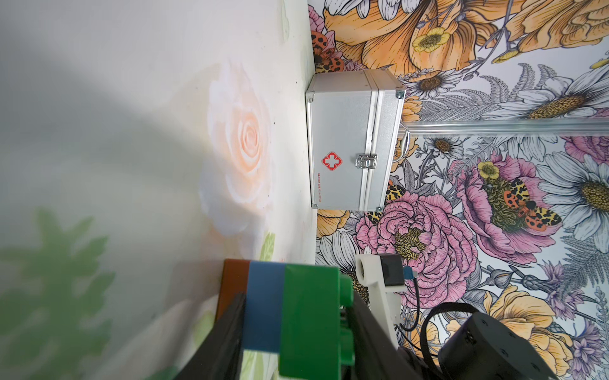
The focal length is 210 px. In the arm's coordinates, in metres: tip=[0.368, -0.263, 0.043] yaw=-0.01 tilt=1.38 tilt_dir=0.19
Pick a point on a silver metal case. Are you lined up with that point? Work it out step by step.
Silver metal case: at (354, 100)
Going straight down, the gripper lands at: (216, 291)
Gap right in the image ≈ 0.316 m
Gap up in the image ≈ 0.104 m
Image right, in the arm's axes = (cos(yaw), sin(yaw)) = (cos(-0.01), sin(-0.01)) = (1.000, -0.010)
Image up, in the arm's axes = (-sin(yaw), cos(yaw)) = (0.010, 1.000)
Move = gap right × image right + gap up × image up = 0.316 × (1.000, -0.010) + 0.104 × (0.010, 1.000) = (0.317, 0.101) m
New position = tip + move = (0.368, -0.263) + (0.317, 0.101) = (0.685, -0.162) m
Length of the move = √(0.317² + 0.101²) = 0.333 m
Lined up (within 0.02 m)? 0.333 ≥ 0.02, so no
